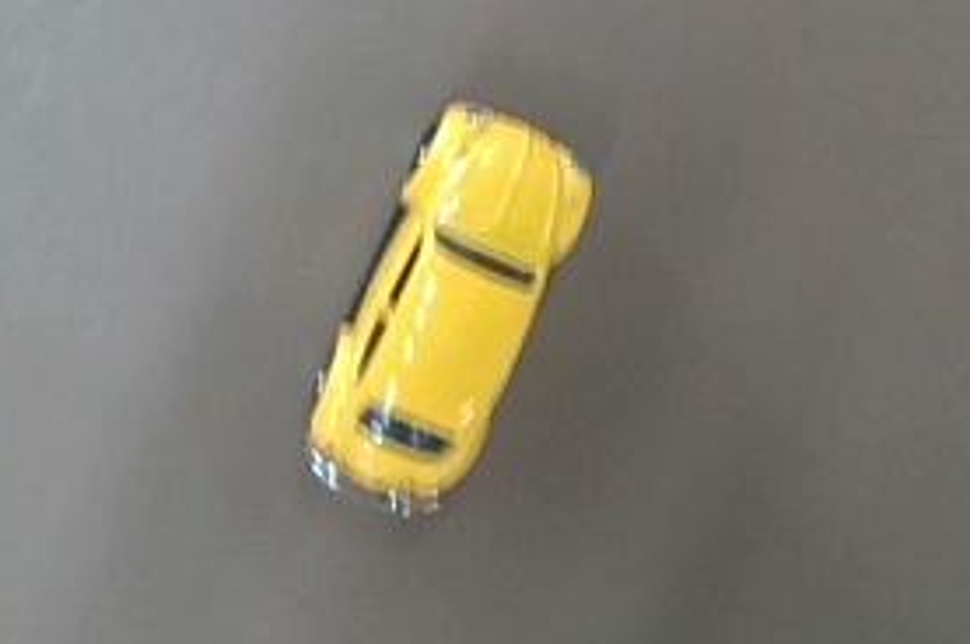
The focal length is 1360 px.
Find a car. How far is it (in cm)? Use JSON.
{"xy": [453, 306], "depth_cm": 35.4}
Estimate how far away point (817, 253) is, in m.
0.398
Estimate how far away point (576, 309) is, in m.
0.390
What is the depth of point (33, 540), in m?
0.372
